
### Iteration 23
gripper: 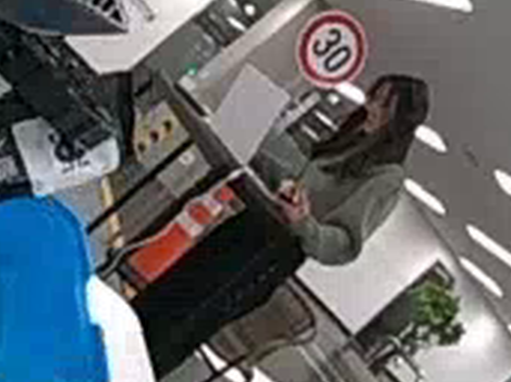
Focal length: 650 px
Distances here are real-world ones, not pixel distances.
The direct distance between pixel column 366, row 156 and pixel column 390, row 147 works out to 0.1 meters.
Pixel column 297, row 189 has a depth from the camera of 2.1 meters.
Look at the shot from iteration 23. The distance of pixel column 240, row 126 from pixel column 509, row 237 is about 5.1 meters.

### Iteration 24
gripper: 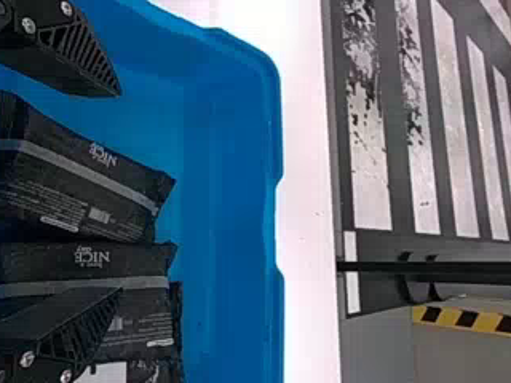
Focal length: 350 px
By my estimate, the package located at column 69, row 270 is 0.2 meters from the camera.

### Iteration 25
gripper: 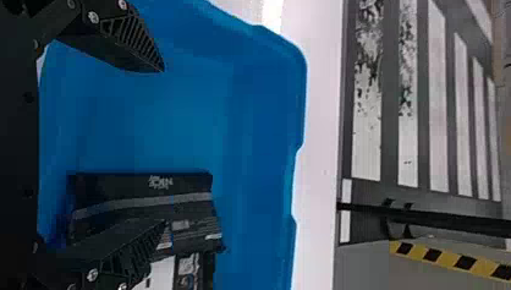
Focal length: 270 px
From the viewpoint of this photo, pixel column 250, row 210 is 0.3 meters away.

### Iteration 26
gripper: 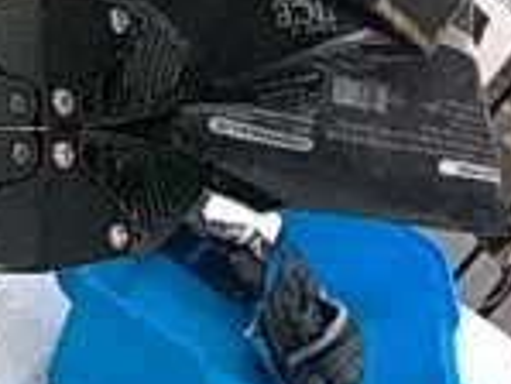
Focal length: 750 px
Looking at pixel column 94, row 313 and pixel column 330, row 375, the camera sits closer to pixel column 94, row 313.
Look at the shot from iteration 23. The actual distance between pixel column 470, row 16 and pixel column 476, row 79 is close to 0.7 meters.
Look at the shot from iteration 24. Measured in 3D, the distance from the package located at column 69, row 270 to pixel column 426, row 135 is 3.0 meters.
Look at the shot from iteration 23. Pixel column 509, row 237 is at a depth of 6.3 meters.
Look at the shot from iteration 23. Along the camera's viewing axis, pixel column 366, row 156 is 2.2 meters out.
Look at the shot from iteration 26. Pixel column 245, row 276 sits 0.5 meters from the camera.
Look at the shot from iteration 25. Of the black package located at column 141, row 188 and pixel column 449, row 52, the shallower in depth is the black package located at column 141, row 188.
